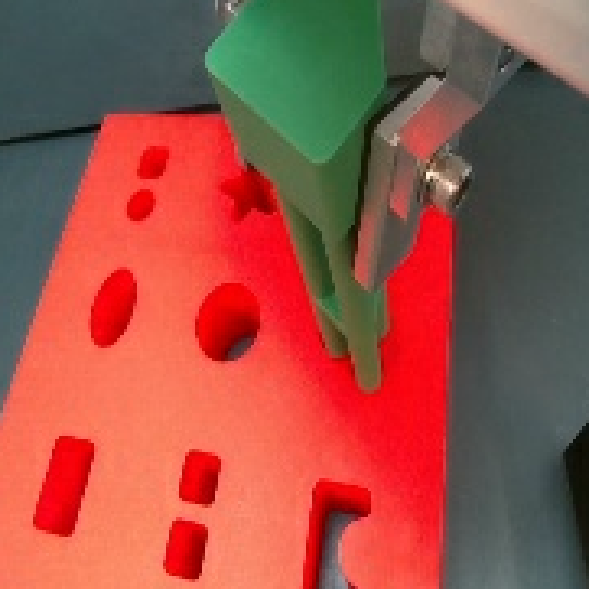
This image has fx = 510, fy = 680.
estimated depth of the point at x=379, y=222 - 12.1 centimetres
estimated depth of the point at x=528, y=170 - 33.4 centimetres
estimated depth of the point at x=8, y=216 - 39.4 centimetres
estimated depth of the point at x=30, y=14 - 39.0 centimetres
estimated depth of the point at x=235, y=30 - 12.3 centimetres
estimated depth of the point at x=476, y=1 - 7.0 centimetres
